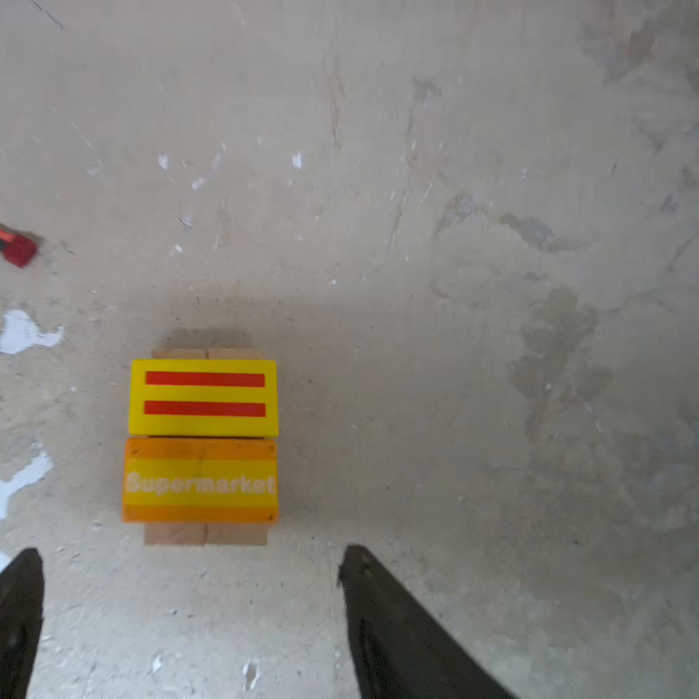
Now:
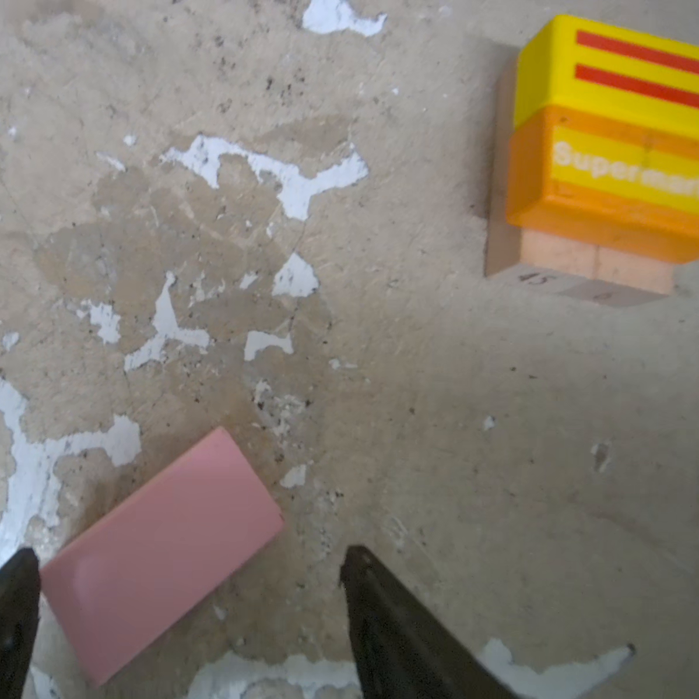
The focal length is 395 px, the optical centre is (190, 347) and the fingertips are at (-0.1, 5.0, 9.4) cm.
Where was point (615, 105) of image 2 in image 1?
[176, 428]
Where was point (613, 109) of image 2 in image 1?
[175, 432]
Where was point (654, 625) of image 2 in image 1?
out of view
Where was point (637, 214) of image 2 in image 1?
[193, 518]
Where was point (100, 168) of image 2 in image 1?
out of view
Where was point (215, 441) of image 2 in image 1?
out of view
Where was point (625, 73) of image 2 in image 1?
[184, 400]
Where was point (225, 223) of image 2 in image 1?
out of view
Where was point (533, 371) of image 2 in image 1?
[191, 610]
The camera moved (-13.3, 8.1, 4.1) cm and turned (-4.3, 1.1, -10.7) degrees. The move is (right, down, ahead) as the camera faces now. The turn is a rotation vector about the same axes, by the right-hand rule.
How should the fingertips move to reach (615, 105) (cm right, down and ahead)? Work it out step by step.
In image 1: (176, 428)
Lens distortion: small
Without the rotation = (176, 428) rotated by (4.3, -1.1, 10.7) degrees = (157, 393)
Parallax in x = 157 - 615 = -458 px
Pixels from centre = 157 - 190 = -33 px
Depth = (focal length * move right - pixels from centre * move ahead) / parallax = (395 * (-13.3) - (-33) * 4.1) / (-458) = (-5253.5 - (-135.3)) / (-458) = -5118.2 / (-458) = 11.2 cm
Right of the camera ~ 12.1 cm
Down from the camera ~ -6.5 cm
From the fingertips = (right, down, depth) - fingertips = (12.1, -6.5, 11.2) - (-0.1, 5.0, 9.4) = (12.2, -11.5, 1.8) cm
Is that point where the fingertips would close? no
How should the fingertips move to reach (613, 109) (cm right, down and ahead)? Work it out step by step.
In image 1: (175, 432)
Lens distortion: small
Without the rotation = (175, 432) rotated by (4.3, -1.1, 10.7) degrees = (155, 397)
Parallax in x = 155 - 613 = -458 px
Pixels from centre = 155 - 190 = -35 px
Depth = (focal length * move right - pixels from centre * move ahead) / parallax = (395 * (-13.3) - (-35) * 4.1) / (-458) = (-5253.5 - (-143.5)) / (-458) = -5110 / (-458) = 11.2 cm
Right of the camera ~ 12.0 cm
Down from the camera ~ -6.4 cm
From the fingertips = (right, down, depth) - fingertips = (12.0, -6.4, 11.2) - (-0.1, 5.0, 9.4) = (12.1, -11.4, 1.8) cm
Is that point where the fingertips would close? no
